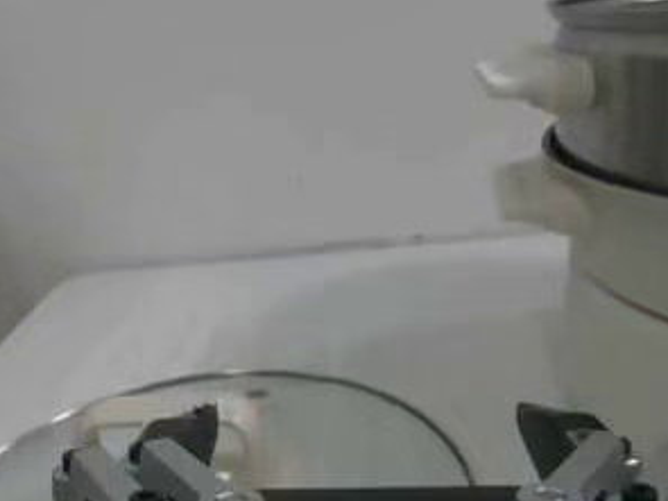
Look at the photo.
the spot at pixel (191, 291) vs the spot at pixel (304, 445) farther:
The spot at pixel (191, 291)
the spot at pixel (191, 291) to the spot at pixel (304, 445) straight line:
27.0 centimeters
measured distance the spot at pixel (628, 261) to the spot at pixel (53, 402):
36.6 centimeters
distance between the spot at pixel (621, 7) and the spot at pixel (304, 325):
33.7 centimeters
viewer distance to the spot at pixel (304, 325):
56.1 centimeters
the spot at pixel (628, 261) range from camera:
32.4 centimeters
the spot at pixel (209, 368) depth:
51.2 centimeters
